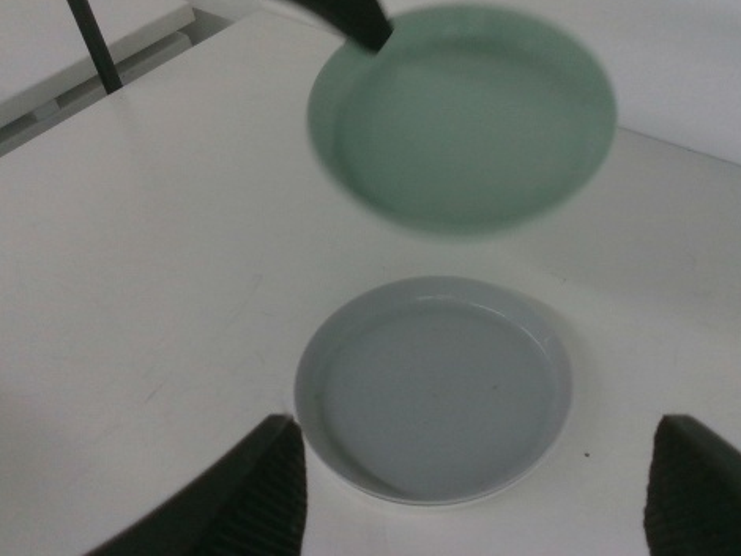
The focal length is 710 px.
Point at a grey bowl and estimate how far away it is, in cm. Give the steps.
Position in the image: (434, 381)
Edge pixels: (294, 390), (573, 390)
Size in the image = 573 - 294 = 279 px
True size ≈ 18.5 cm
Distance from the camera = focal length · true size / size in the image = 710 · 18.5 / 279 = 47.1 cm
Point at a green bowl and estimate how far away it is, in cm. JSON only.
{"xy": [465, 117], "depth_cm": 42.8}
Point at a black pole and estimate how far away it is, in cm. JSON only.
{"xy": [92, 35], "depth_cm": 73.2}
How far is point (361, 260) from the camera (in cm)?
57.8
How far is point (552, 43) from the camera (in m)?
0.44
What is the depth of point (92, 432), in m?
0.48
